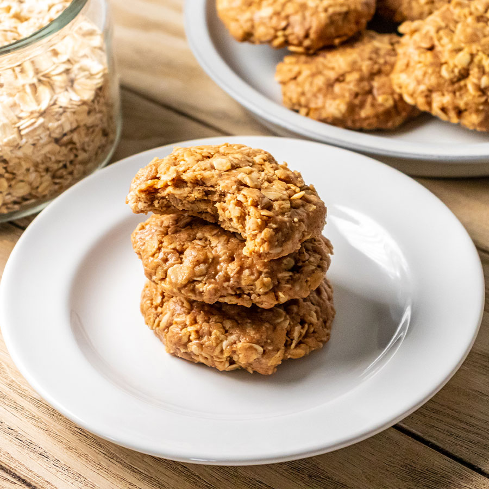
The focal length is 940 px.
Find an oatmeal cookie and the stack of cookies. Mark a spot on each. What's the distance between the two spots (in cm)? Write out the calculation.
Oatmeal cookie: at (224, 263), depth ≈ 31.5 cm
Stack of cookies: at (232, 258), depth ≈ 31.6 cm
Offset across the image ≈ 0.3 cm
Depth offset = 31.6 − 31.5 = 0.1 cm
Straight-line distance = √(offset across the image² + depth offset²) = √(0.3² + 0.1²) = 0.3 cm
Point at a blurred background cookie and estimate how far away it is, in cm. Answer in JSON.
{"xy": [347, 84], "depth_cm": 42.7}
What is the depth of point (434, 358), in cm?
32.0
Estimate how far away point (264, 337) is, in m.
0.33
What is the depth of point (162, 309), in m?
0.34
